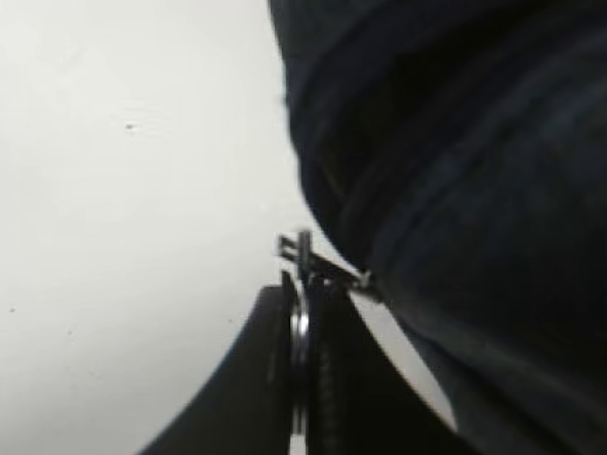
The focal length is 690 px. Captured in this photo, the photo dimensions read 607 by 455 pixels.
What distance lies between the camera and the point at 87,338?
0.819 ft

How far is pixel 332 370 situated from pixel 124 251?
0.185m

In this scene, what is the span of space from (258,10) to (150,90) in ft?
0.189

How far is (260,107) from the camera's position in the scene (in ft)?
0.892

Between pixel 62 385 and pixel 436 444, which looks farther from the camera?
pixel 62 385

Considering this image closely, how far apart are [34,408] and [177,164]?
0.100 meters

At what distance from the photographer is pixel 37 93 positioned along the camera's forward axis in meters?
0.301

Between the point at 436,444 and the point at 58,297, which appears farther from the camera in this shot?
the point at 58,297

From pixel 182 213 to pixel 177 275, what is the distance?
0.96 inches

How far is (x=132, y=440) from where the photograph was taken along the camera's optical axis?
23.2cm

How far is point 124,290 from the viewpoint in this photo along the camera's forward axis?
254 mm

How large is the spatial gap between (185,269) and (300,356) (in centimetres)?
15.4

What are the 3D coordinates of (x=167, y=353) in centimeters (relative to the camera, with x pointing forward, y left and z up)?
(24.1, 4.7, -4.3)

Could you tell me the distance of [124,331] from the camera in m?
0.248

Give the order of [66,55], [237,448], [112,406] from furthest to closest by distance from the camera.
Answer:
[66,55] → [112,406] → [237,448]

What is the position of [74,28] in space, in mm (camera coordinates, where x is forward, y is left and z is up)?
(312, 104, 91)

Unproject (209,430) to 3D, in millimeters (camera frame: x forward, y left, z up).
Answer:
(77, 10, -22)

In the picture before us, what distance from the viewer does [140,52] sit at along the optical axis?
297mm

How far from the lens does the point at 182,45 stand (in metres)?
0.294

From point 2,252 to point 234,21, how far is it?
134 mm

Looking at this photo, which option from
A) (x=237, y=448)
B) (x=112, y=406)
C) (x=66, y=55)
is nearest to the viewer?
(x=237, y=448)

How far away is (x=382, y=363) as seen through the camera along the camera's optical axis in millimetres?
91
